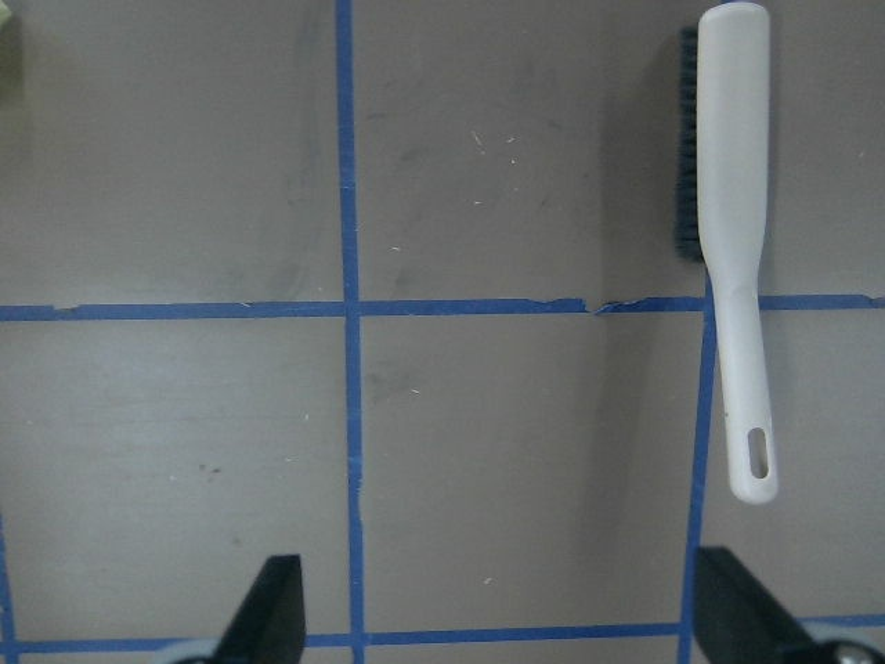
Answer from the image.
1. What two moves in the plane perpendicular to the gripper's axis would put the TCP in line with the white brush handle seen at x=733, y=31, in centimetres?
14.1 cm right, then 20.0 cm up
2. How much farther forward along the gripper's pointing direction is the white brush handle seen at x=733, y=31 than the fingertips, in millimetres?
206 mm
